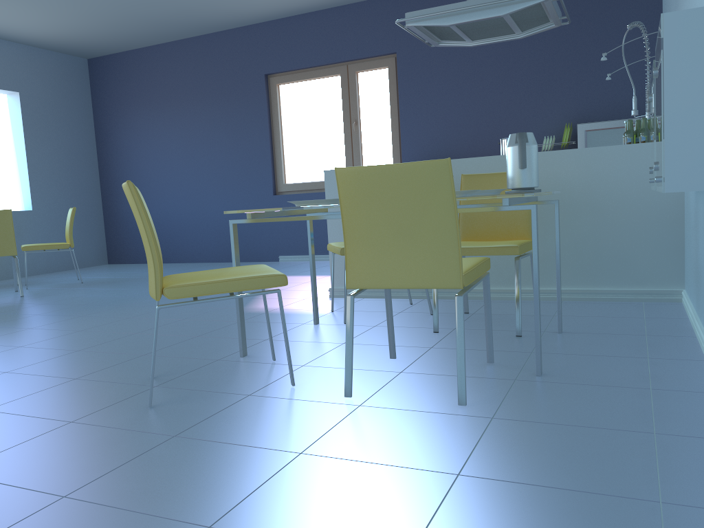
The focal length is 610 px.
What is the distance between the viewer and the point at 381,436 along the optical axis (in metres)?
1.55

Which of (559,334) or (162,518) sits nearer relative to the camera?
(162,518)

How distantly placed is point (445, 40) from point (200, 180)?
3.79 metres

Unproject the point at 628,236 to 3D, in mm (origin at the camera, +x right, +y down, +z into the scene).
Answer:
(1409, -139, 3113)

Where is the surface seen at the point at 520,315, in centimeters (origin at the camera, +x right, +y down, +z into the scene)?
(69, 21, 251)

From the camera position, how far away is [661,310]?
2.88 metres

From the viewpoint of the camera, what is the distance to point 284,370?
2.23 m

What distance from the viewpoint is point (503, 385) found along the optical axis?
74.8 inches

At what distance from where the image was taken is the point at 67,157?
7091 millimetres

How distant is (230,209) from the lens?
6.76 meters

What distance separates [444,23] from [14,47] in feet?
17.2

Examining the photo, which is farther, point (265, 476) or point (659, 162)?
point (659, 162)

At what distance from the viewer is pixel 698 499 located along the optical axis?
115 centimetres

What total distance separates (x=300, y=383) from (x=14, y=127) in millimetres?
6084

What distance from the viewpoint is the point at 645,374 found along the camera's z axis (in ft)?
6.31

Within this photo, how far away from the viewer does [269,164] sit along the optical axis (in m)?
6.49

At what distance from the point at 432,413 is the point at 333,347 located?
2.94 feet

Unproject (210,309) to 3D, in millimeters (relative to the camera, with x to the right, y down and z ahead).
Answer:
(-853, 276, 3681)

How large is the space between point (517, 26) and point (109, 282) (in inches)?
158

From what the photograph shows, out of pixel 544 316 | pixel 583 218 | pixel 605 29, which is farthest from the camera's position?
pixel 605 29

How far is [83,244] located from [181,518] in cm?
678

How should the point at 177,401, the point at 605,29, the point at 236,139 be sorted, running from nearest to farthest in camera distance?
the point at 177,401, the point at 605,29, the point at 236,139

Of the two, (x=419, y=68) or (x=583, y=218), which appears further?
(x=419, y=68)
